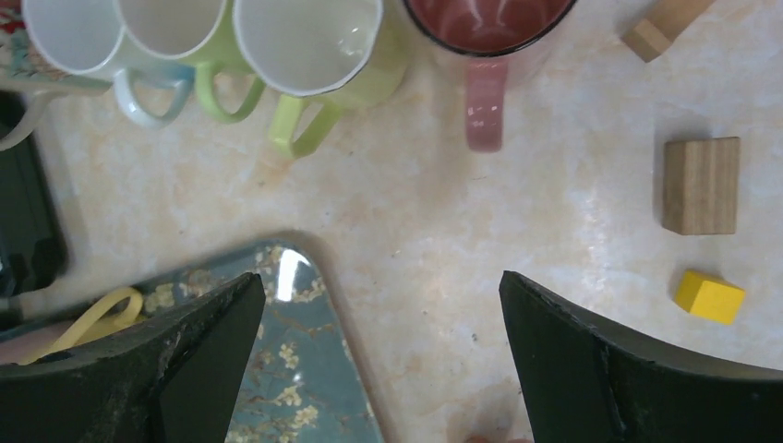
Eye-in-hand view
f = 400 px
<question>Looking at this photo, which direction (right or left) should the gripper shift to avoid the wooden block near (700, 185)?</question>
<answer>left</answer>
<question>To get the wooden block near (700, 185) to the white mug, which way does it have to go in the frame: down or up?</question>
<answer>up</answer>
<question>To get to the white mug, does the yellow cube near (710, 295) need to travel up or down in the frame?</question>
<answer>up</answer>
<question>left or right: gripper position relative to the white mug in the image?</question>
<answer>right</answer>
